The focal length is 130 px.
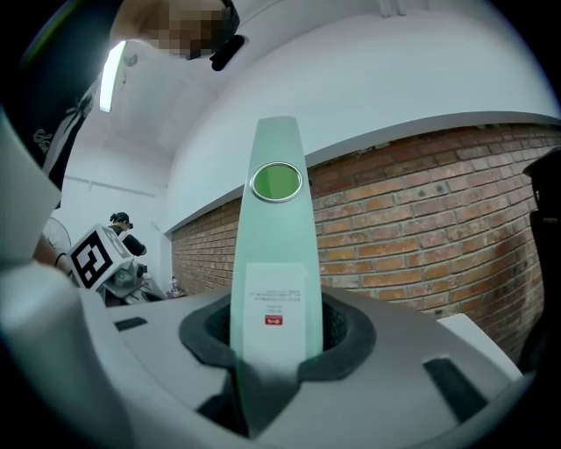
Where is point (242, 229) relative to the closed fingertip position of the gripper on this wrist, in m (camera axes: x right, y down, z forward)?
(-0.021, -0.046, -0.009)

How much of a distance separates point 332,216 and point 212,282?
42.78 inches

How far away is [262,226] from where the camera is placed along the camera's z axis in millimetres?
98

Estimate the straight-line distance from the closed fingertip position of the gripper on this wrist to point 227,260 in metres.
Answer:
0.927

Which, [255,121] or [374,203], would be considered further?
[255,121]

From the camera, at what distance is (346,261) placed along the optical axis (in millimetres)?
487

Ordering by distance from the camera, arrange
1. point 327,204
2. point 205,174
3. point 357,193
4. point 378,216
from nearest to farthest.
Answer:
point 378,216 → point 357,193 → point 327,204 → point 205,174

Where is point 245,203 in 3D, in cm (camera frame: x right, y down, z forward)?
(-2.7, -1.4, 10.4)

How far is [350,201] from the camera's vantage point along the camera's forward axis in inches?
20.02

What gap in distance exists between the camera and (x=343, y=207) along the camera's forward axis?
0.523m

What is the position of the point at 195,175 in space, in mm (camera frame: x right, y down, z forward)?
(-843, -442, 1149)

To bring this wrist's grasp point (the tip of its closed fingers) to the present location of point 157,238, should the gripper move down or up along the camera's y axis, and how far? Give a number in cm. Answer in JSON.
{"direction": "down", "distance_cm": 25.5}

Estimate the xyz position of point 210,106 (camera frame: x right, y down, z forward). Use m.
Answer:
(-0.958, -1.581, 1.370)

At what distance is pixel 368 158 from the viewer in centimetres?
47.3

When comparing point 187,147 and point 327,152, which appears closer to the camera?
point 327,152

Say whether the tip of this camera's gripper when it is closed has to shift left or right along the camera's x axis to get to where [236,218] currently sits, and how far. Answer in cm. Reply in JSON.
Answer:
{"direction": "left", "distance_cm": 30.0}

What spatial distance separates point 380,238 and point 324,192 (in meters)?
0.305

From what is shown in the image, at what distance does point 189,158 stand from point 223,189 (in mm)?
1118

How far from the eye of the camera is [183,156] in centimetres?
161.3

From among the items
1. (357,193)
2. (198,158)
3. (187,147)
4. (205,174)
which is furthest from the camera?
(187,147)

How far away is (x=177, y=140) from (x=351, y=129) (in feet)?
9.447

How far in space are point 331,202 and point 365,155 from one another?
0.841 ft

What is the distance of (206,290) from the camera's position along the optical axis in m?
1.061

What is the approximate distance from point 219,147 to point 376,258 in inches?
48.02

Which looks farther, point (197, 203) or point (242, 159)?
point (197, 203)

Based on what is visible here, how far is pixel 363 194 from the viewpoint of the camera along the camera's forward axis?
480 millimetres

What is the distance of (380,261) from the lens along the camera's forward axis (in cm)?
41.3
